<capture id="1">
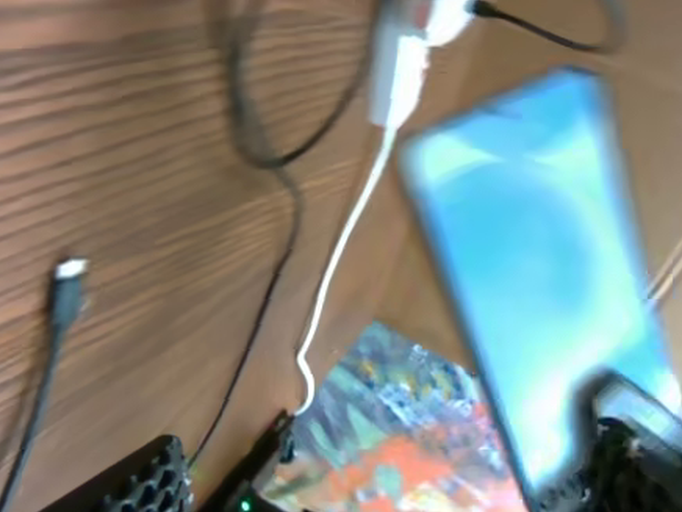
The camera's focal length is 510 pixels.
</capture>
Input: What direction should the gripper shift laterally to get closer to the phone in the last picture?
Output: Right
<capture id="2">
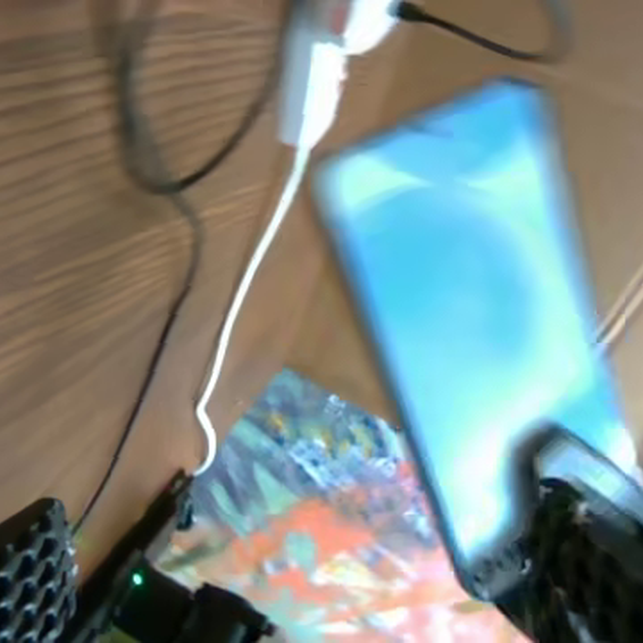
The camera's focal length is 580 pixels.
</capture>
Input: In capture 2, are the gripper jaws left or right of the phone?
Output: Left
